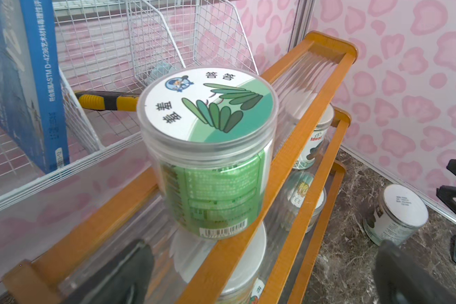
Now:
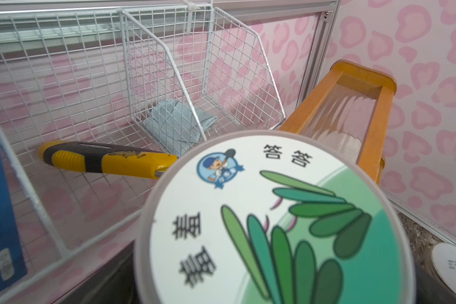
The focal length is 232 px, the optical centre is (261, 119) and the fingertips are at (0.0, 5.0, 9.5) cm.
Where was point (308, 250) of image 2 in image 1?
[228, 109]
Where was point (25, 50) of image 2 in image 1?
[57, 17]
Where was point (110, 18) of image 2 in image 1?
out of view
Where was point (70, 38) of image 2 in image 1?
[87, 9]
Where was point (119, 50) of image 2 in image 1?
[124, 20]
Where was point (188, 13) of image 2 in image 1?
out of view
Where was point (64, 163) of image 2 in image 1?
[88, 103]
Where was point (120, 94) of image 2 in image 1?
[125, 57]
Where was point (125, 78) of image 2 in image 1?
[129, 44]
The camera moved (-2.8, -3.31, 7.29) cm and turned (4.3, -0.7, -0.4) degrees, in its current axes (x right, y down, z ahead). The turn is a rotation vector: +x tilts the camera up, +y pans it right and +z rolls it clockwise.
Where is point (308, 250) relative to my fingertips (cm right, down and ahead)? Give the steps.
Match in image 1: (228, 109)
Lens distortion: small, but non-square pixels can throw off triangulation
Depth ~ 6.2 cm
Right of the camera ~ 1.3 cm
Down from the camera ~ 3.3 cm
From the fingertips = (right, down, depth) - fingertips = (1.3, 3.3, 6.2) - (0.0, 5.0, 9.5) = (1.3, -1.7, -3.3) cm
Between the fingers? no
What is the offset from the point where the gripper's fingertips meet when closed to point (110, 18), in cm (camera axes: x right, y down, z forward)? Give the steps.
Match in image 1: out of view, so can't triangulate
Depth ~ 20.7 cm
Right of the camera ~ -13.4 cm
Down from the camera ~ -8.5 cm
From the fingertips = (right, down, depth) - fingertips = (-13.4, -8.5, 20.7) - (0.0, 5.0, 9.5) = (-13.4, -13.5, 11.2) cm
Between the fingers? no
